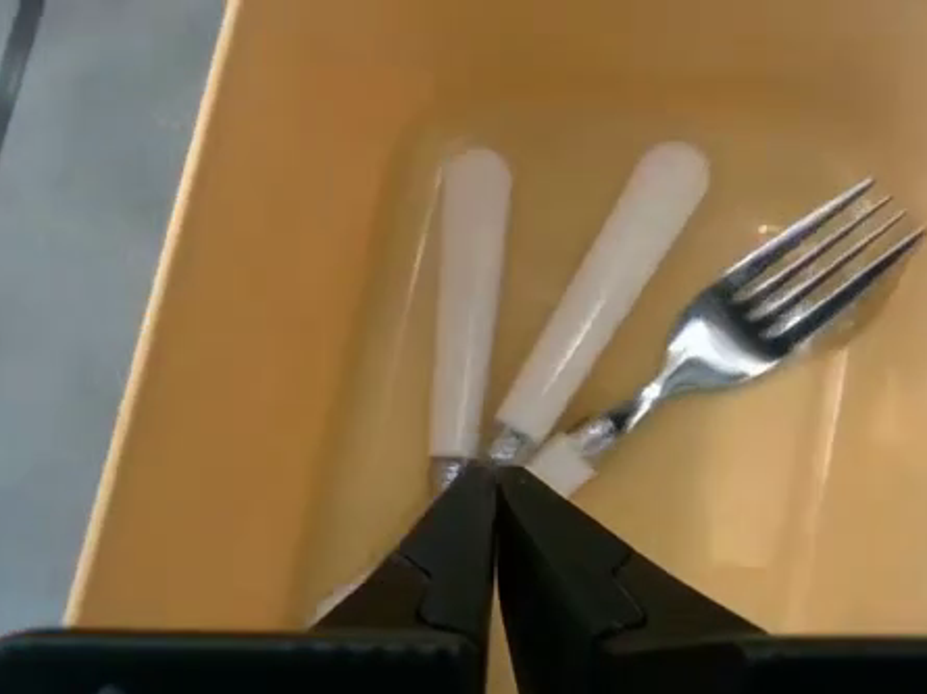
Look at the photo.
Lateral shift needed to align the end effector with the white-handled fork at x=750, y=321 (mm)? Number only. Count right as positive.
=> 64
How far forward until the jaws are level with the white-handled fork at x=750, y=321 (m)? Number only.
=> 0.059
